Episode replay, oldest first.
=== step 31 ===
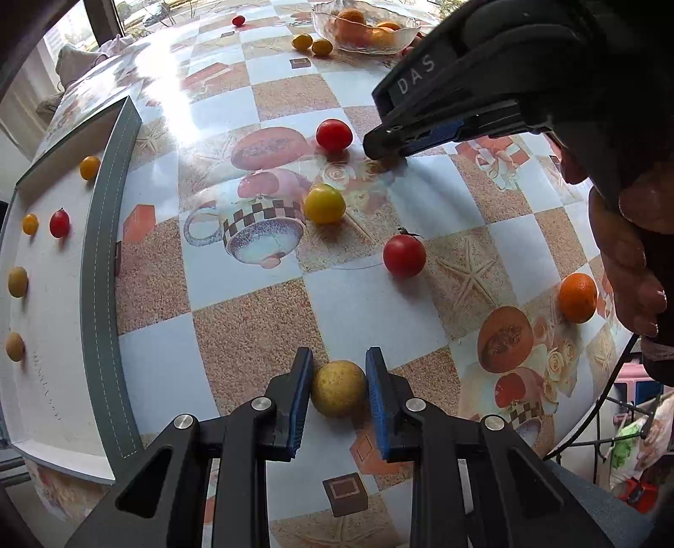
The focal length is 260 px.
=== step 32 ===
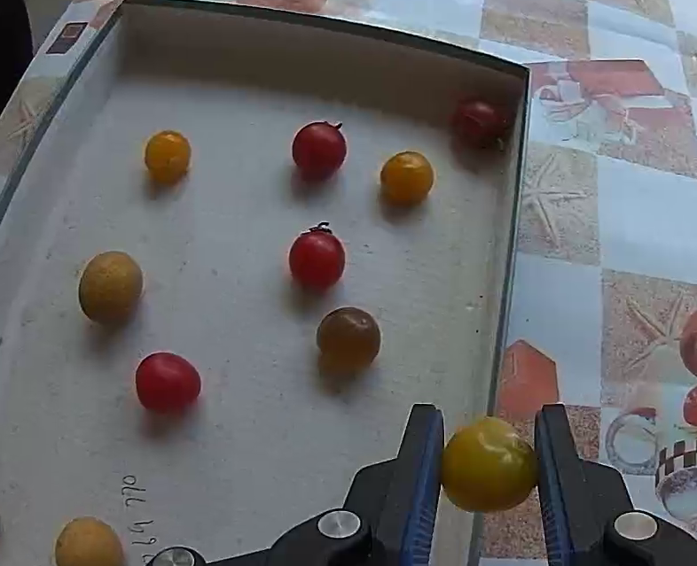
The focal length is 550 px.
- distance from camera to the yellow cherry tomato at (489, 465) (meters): 0.110
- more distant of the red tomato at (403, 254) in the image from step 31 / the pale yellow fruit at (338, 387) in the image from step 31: red tomato
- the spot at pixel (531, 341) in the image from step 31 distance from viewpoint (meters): 0.144
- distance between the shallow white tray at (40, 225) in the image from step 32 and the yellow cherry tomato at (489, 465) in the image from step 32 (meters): 0.222
